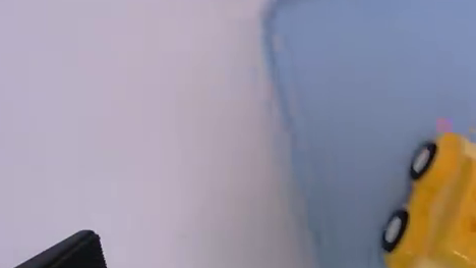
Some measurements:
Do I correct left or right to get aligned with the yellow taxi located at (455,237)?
right

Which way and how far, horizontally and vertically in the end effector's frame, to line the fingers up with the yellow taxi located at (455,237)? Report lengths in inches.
right by 3.3, down by 3.0

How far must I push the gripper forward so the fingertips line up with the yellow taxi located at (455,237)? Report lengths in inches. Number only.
3.3

